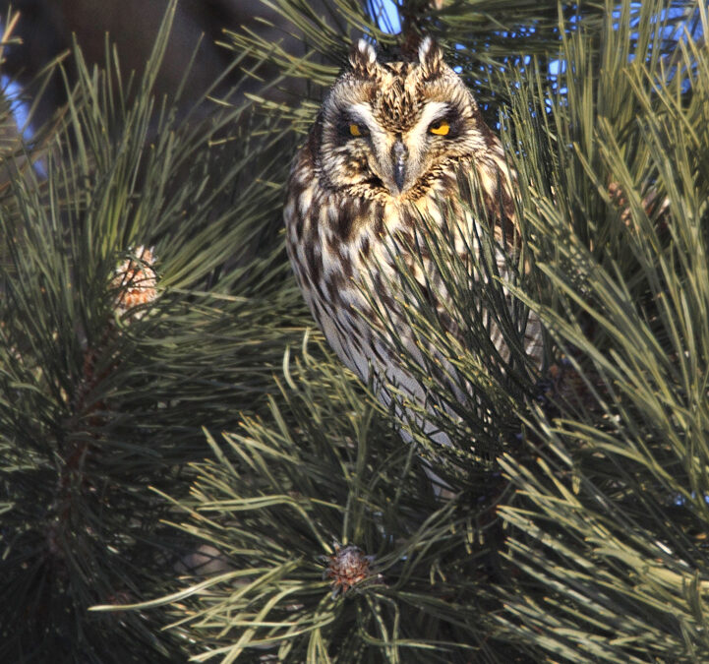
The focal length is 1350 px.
To pick up the owl seen at (384, 209), how wide is it across?
around 15.0cm
To pick up the small pine cone seen at (136, 282), how wide is it across?
around 2.5cm
Along the viewing direction, how far away is the owl seen at (384, 209)?
around 90.6cm
Determine the length of the small pine cone seen at (136, 282).
around 4.2cm
How far does the camera sit from the small pine cone seen at (136, 282)?
around 77.1cm
